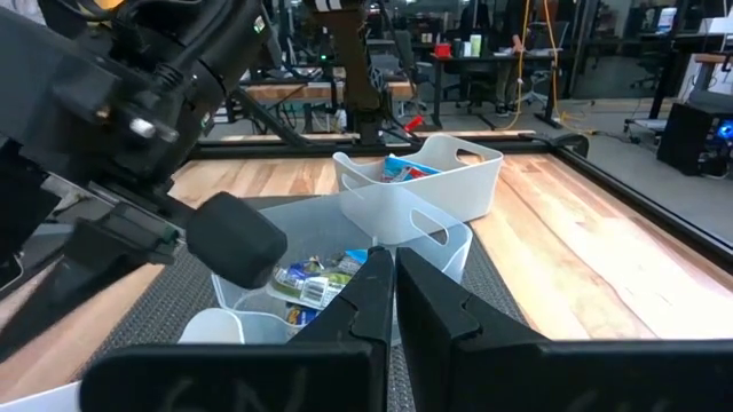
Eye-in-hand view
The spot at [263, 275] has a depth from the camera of 17.1 centimetres.
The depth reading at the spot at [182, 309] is 34.4 centimetres.
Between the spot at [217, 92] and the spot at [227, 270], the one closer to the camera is the spot at [227, 270].
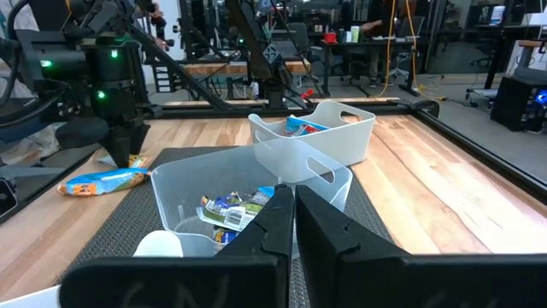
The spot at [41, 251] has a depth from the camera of 31.8 centimetres.
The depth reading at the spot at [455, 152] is 53.3 centimetres.
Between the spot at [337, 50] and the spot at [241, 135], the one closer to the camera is the spot at [241, 135].
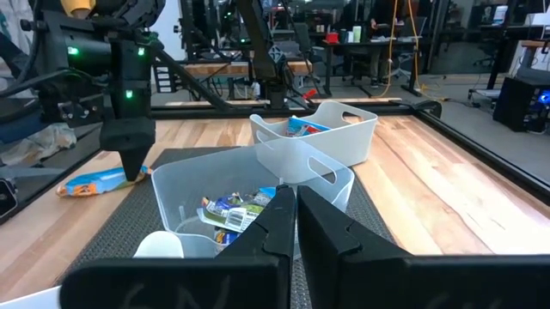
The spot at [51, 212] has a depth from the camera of 38.6 centimetres.
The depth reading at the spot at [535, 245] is 31.1 centimetres.
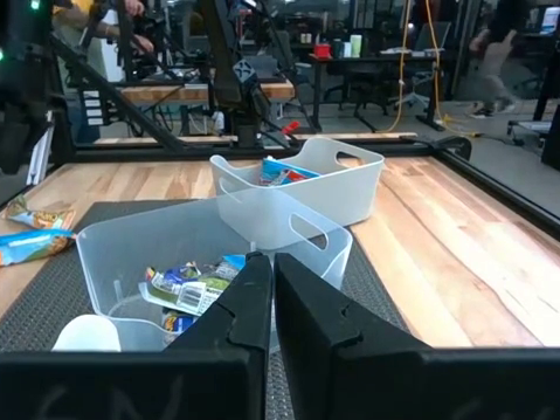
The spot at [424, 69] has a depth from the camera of 344.4 centimetres.
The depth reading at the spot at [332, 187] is 43.2 centimetres.
